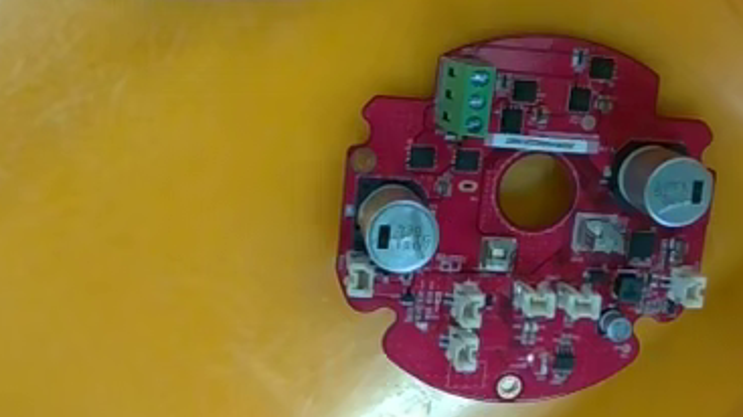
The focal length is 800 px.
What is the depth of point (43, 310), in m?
0.193
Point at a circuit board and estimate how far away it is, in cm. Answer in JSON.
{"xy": [422, 219], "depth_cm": 16.7}
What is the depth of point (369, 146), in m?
0.181
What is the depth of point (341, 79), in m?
0.182
